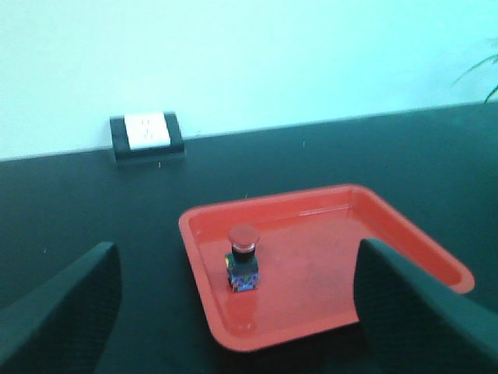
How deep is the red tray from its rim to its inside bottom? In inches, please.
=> around 1.2 in
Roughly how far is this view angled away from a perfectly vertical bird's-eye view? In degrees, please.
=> around 60°
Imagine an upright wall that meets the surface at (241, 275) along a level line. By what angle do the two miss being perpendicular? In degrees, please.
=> around 84°
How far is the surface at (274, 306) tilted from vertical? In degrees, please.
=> around 89°
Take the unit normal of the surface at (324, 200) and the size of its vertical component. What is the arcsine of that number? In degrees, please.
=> around 20°
